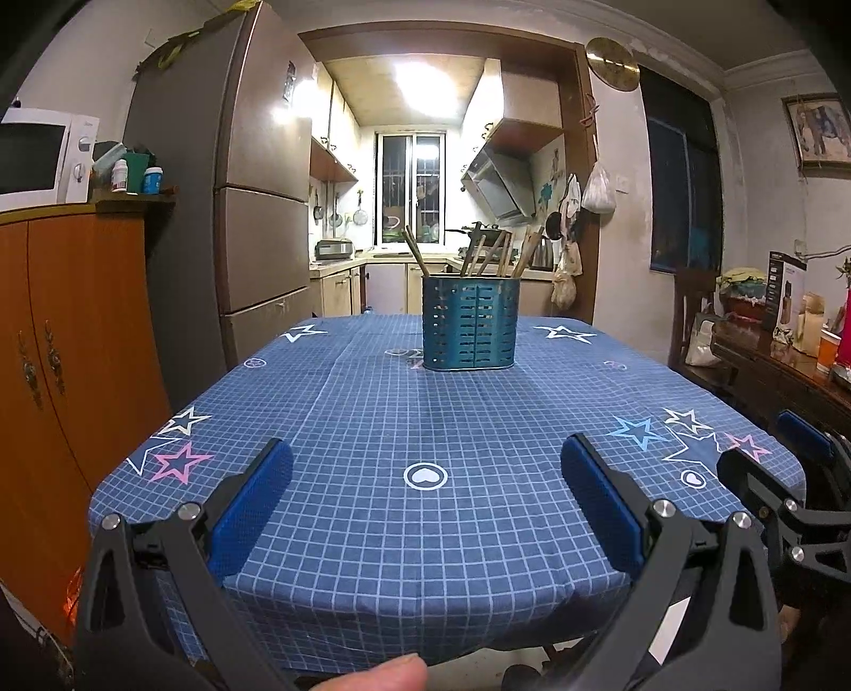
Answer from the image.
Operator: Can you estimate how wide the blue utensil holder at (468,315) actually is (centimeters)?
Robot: 14.2 centimeters
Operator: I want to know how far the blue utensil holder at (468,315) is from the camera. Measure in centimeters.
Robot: 46.9 centimeters
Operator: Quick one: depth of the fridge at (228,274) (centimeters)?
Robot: 73.0 centimeters
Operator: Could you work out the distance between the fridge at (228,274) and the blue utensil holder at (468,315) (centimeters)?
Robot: 65.5 centimeters
